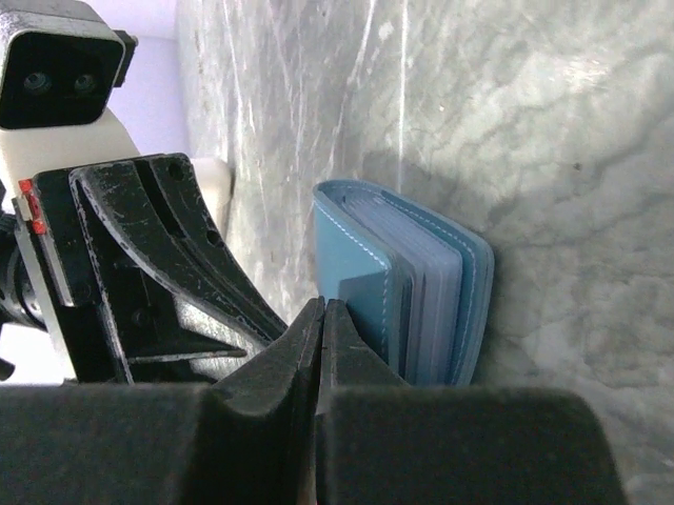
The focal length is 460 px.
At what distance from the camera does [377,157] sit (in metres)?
0.162

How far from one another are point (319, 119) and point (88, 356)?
13.9 cm

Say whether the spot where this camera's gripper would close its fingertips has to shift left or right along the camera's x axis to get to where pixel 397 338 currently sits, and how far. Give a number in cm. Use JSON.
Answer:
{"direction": "right", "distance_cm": 1.9}

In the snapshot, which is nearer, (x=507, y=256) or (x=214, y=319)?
(x=507, y=256)

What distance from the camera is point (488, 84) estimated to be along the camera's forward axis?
10.6 centimetres

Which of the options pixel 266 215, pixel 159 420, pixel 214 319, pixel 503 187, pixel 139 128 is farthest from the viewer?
pixel 139 128

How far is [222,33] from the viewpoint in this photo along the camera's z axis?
38.8cm

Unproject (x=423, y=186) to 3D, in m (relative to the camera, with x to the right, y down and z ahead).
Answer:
(0.026, -0.020, 0.137)

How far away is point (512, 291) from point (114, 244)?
0.478 ft

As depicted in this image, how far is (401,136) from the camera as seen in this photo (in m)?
0.144

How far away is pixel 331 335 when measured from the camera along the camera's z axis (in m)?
0.107

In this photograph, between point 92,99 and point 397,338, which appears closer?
point 397,338

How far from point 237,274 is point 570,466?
0.167 meters

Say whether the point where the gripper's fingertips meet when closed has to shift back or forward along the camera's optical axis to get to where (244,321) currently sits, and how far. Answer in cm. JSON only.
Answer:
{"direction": "forward", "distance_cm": 2.1}

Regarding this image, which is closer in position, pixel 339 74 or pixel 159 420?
pixel 159 420

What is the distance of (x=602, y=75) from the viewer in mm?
79

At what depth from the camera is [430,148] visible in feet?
0.431

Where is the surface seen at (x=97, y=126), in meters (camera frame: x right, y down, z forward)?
(-0.100, -0.053, 0.191)

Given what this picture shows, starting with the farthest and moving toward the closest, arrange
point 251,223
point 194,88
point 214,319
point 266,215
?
1. point 194,88
2. point 251,223
3. point 266,215
4. point 214,319

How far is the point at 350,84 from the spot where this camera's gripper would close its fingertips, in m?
0.086

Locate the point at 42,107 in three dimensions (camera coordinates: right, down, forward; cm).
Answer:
(-10.8, -5.3, 16.7)

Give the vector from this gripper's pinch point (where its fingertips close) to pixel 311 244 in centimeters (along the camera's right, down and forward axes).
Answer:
(-1.0, -2.2, 9.6)

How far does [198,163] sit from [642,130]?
0.393 metres

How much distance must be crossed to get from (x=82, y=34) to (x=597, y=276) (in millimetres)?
175

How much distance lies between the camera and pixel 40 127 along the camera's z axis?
0.173 m

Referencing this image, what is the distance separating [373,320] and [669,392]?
6.7cm

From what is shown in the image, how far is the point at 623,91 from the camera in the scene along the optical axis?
0.076 meters
